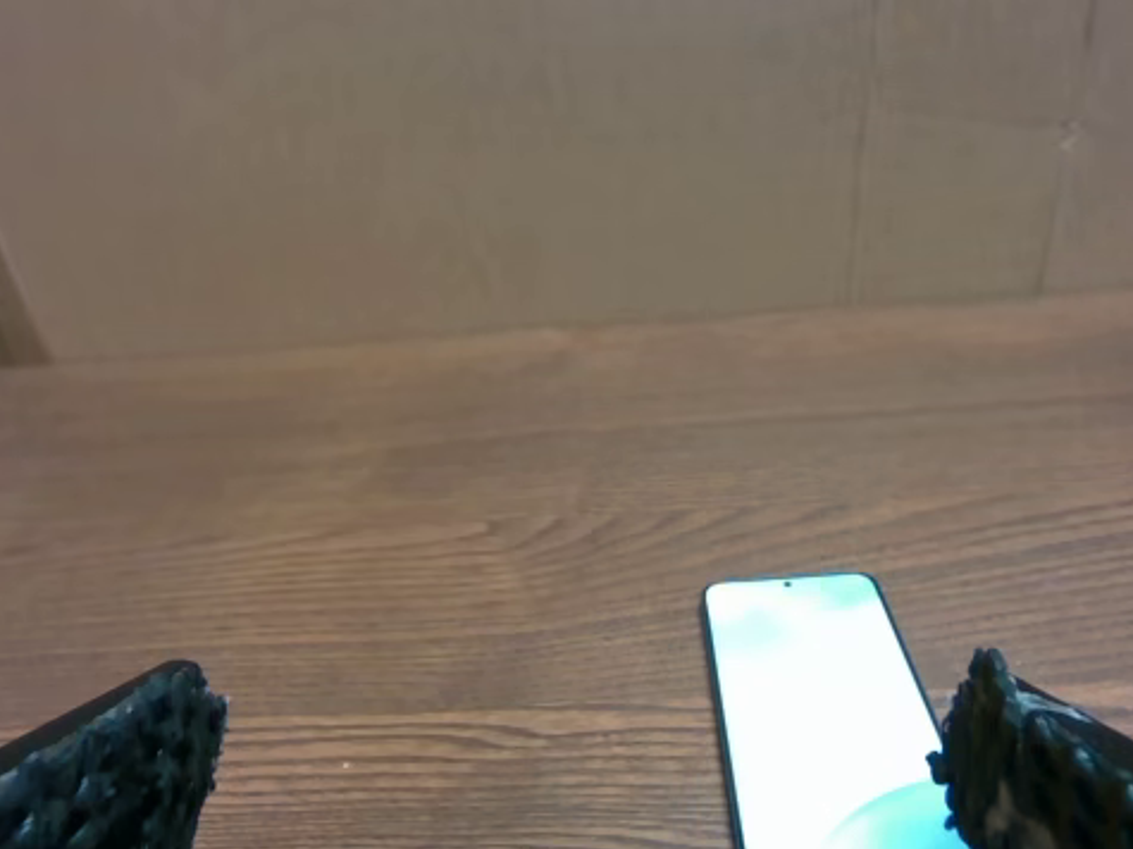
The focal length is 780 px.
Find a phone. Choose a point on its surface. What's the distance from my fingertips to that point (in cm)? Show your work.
Where the fingertips would meet: at (585, 705), depth ≈ 9.5 cm
Phone: at (826, 723), depth ≈ 27.5 cm
Ahead = object depth - fingertip depth = 27.5 - 9.5 = 18.0 cm
Right of the fingertips ≈ 8.4 cm
Down from the fingertips ≈ 7.1 cm
Straight-line distance = √(ahead² + right² + down²) = √(18.0² + 8.4² + 7.1²) = 21.1 cm
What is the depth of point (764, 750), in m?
0.270
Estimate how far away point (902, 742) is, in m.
0.265
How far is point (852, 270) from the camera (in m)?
0.599
